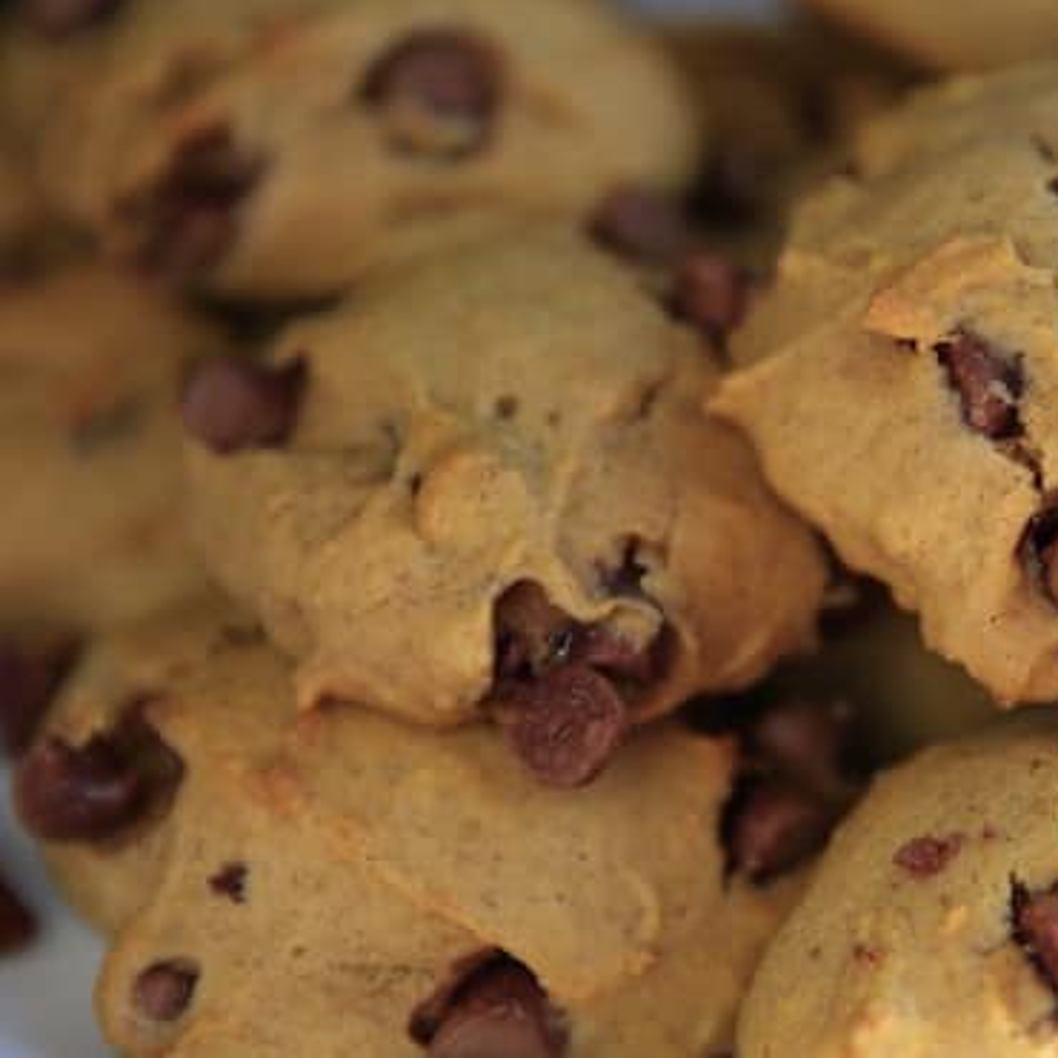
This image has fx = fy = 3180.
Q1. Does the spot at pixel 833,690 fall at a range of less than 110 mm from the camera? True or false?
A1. False.

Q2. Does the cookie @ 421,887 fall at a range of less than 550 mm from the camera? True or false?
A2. True.

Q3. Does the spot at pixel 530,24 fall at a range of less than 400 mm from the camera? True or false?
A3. True.

